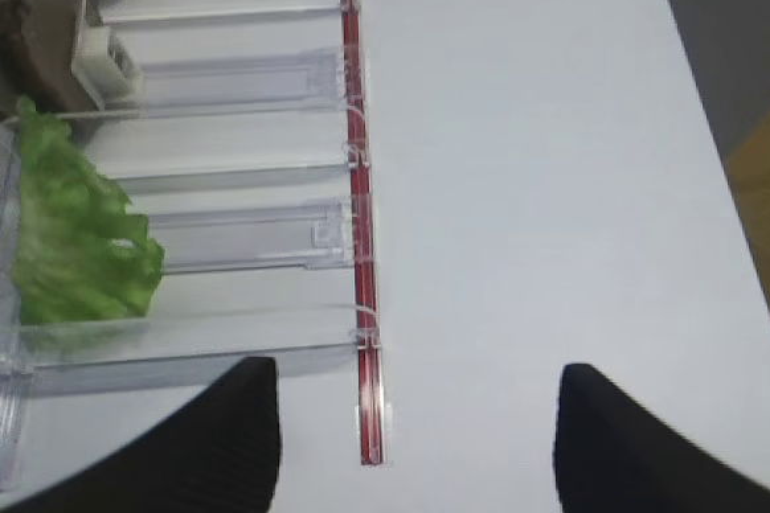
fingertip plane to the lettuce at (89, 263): 6.1in.
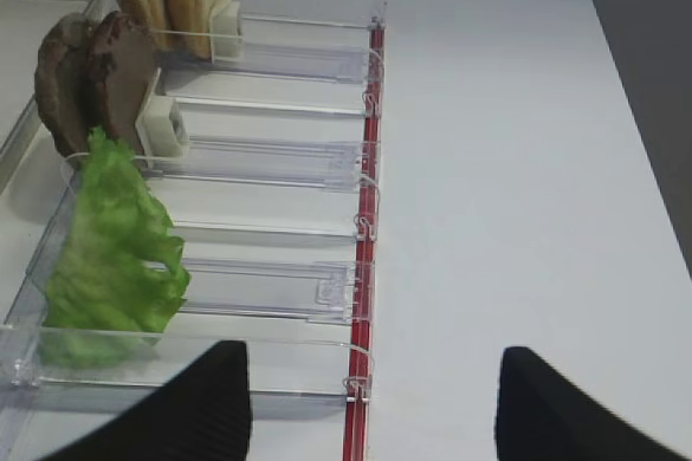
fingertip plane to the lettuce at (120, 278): 5.7in.
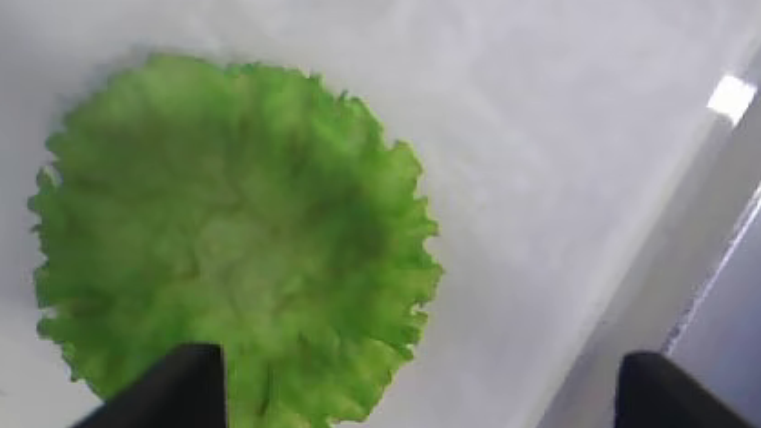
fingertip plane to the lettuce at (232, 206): 5.1in.
